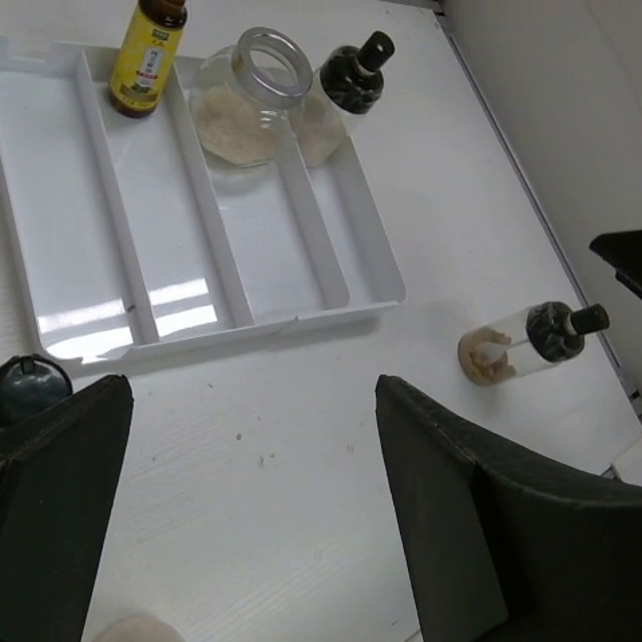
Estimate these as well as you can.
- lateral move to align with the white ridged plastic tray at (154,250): Left by 91 mm
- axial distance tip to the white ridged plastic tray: 241 mm
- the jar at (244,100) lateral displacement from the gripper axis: Left by 16 mm
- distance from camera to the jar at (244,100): 425 mm
